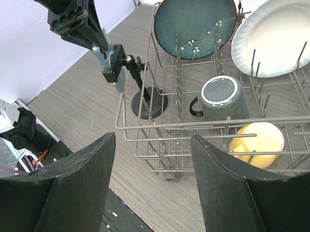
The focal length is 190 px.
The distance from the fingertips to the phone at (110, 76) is 287 mm.
